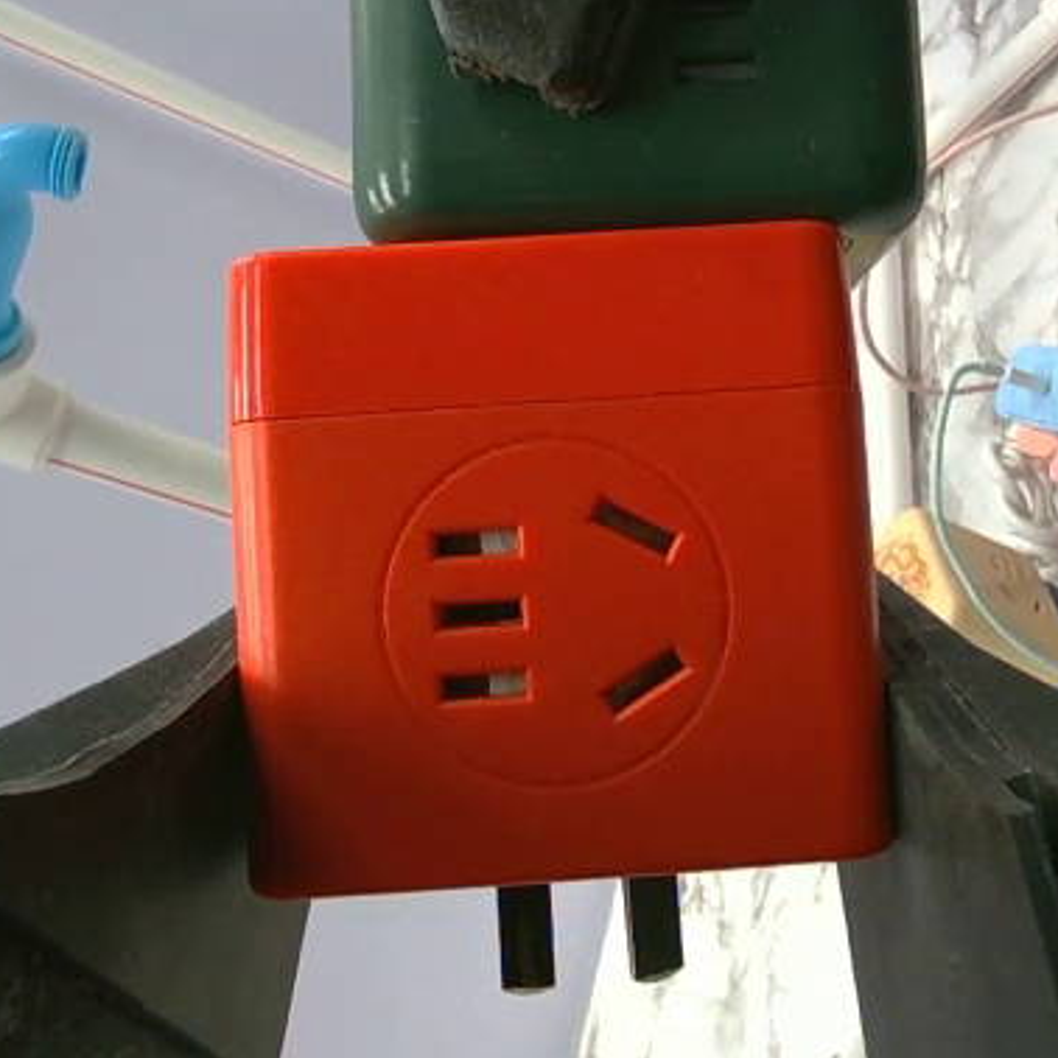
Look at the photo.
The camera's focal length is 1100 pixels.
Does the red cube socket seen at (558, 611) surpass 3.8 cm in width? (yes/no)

Yes

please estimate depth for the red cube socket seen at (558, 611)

3.9 in, roughly.

